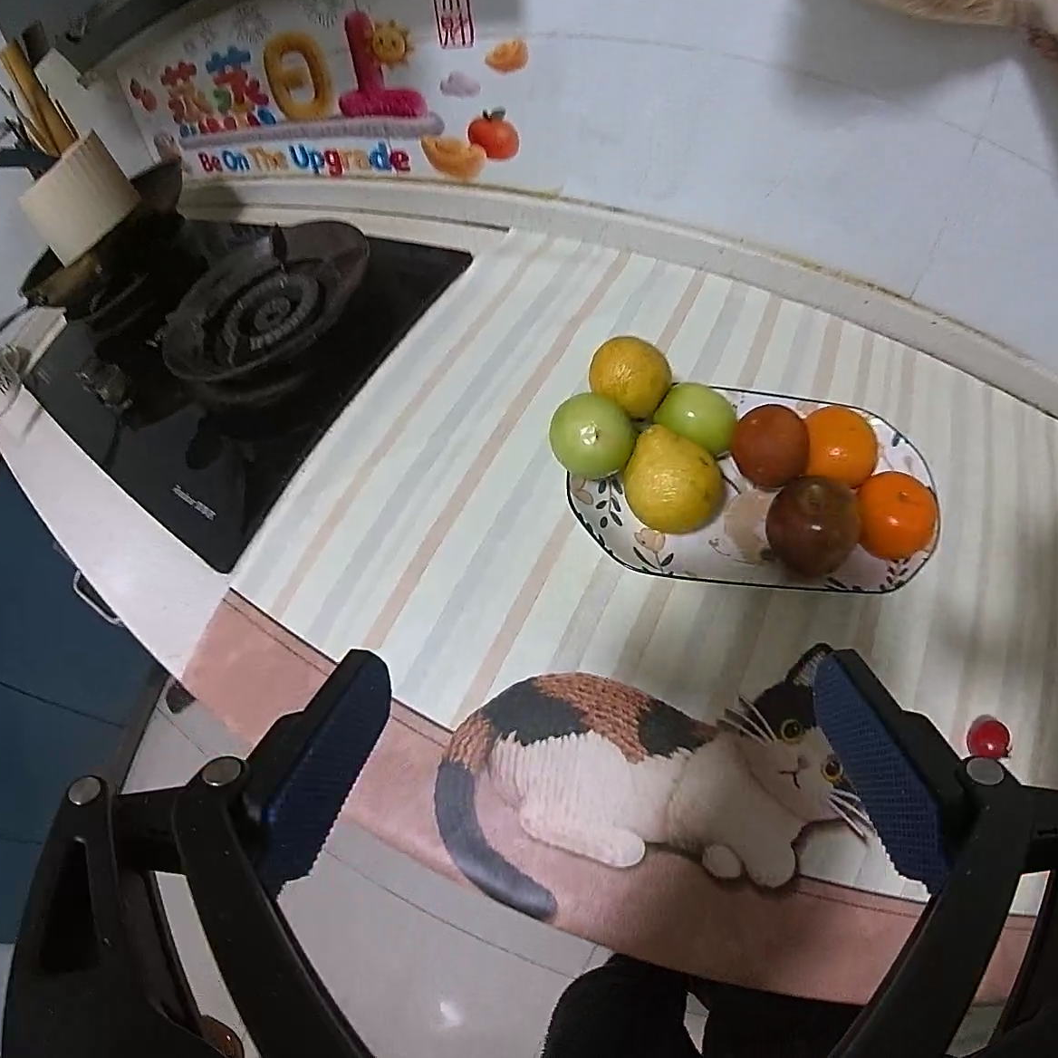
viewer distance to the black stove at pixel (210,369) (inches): 17
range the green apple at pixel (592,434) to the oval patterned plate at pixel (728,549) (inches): 5
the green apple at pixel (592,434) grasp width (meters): 0.05
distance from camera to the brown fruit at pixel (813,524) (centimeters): 32
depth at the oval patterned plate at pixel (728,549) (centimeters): 37
